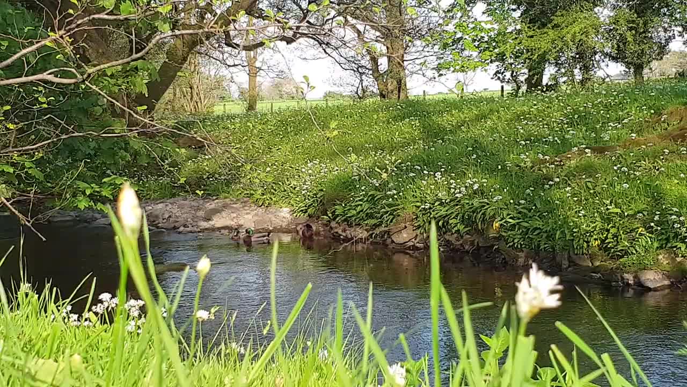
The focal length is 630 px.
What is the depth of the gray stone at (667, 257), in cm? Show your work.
Endpoints: (656, 259), (678, 259)
Physical span ≈ 24.6 cm
Span in pixels = 678 − 656 = 22 px
Distance from the camera = focal length × physical span / span in pixels = 630 × 24.6 / 22 = 704.5 cm
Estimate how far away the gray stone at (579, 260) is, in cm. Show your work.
Endpoints: (570, 259), (590, 261)
Physical span ≈ 23.6 cm
Span in pixels = √((590 − 570)² + (261 − 259)²) = 20 px
Distance from the camera = focal length × physical span / span in pixels = 630 × 23.6 / 20 = 743.4 cm
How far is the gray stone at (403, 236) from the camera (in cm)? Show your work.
Endpoints: (392, 241), (414, 228)
Physical span ≈ 38.2 cm
Span in pixels = √((414 − 392)² + (241 − 228)²) = 26 px
Distance from the camera = focal length × physical span / span in pixels = 630 × 38.2 / 26 = 925.6 cm
